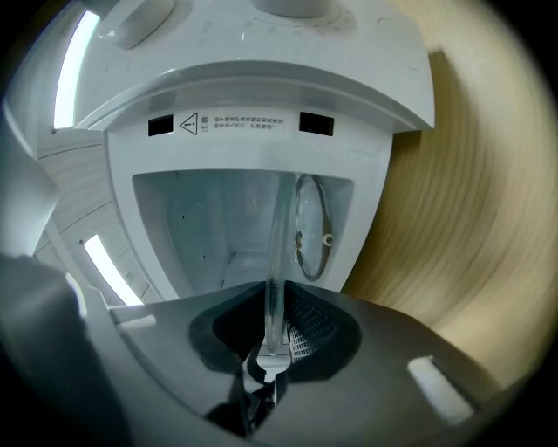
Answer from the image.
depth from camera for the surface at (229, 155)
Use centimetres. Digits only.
6.9
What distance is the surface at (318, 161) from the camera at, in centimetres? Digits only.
7.5
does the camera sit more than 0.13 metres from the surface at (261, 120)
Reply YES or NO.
NO
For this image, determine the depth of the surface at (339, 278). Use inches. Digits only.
4.9
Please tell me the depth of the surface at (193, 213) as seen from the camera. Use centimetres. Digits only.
20.9
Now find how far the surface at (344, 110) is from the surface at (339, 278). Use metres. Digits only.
0.143
